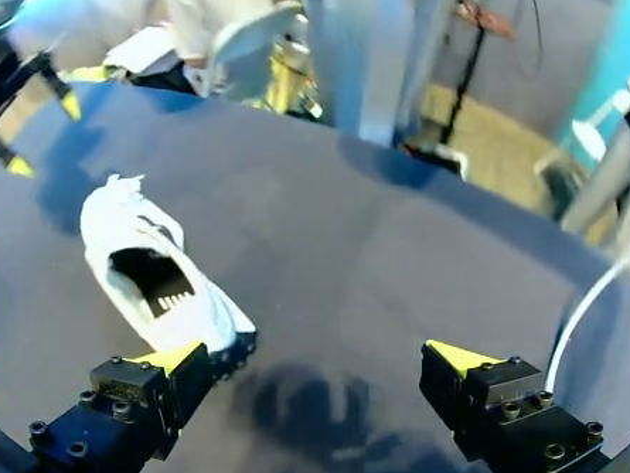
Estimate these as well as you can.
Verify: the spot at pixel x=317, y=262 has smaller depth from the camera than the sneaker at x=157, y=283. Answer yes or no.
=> No
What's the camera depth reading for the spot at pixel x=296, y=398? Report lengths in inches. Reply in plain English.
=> The range from the camera to the spot at pixel x=296, y=398 is 10.0 inches.
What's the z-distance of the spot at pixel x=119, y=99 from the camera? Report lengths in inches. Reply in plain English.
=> From the viewpoint of this photo, the spot at pixel x=119, y=99 is 21.1 inches away.
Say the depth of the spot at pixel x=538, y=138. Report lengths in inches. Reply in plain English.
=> The spot at pixel x=538, y=138 is at a depth of 66.7 inches.
